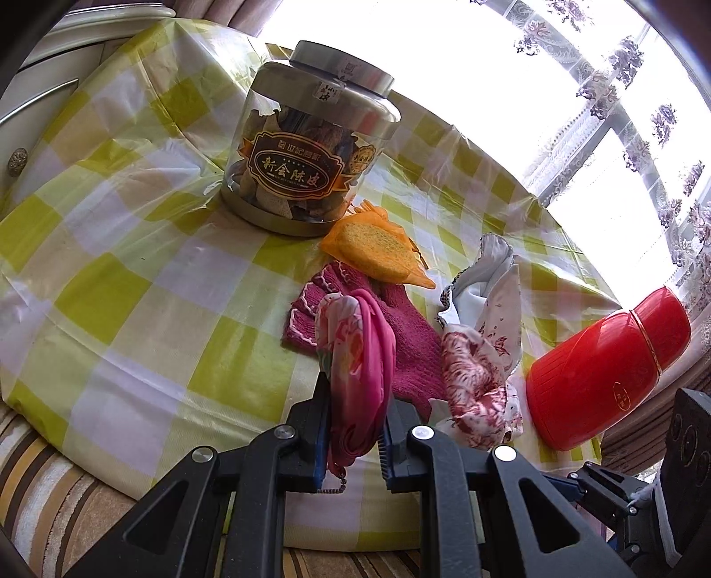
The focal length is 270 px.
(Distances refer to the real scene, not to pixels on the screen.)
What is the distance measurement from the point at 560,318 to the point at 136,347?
0.57 meters

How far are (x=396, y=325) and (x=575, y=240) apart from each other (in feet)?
2.40

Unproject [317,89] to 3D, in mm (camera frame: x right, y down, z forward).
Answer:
(-22, -146, 142)

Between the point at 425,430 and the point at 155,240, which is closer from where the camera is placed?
the point at 425,430

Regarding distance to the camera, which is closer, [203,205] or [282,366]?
[282,366]

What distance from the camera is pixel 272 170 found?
188 mm

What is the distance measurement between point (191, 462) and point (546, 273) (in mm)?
560

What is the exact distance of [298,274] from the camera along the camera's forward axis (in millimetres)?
218

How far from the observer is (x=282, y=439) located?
0.07 metres

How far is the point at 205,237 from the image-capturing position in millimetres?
196

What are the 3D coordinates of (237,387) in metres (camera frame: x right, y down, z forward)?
(-0.065, 0.047, 0.143)

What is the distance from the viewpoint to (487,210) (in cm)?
50.8

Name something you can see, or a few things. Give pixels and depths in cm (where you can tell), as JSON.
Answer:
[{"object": "sponge", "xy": [378, 253], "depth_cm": 24.2}, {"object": "striped cushion", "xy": [45, 489]}, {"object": "magenta knitted glove", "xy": [409, 337], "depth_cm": 21.4}, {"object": "checked tablecloth", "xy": [133, 266], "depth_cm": 14.7}, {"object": "white cabinet", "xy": [26, 111]}, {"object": "metal lid", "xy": [342, 66]}]

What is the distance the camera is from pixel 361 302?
3.92 inches

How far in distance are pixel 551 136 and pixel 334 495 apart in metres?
0.74

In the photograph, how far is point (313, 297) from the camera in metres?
0.20

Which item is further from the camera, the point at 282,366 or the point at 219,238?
the point at 219,238

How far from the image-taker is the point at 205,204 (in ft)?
0.71
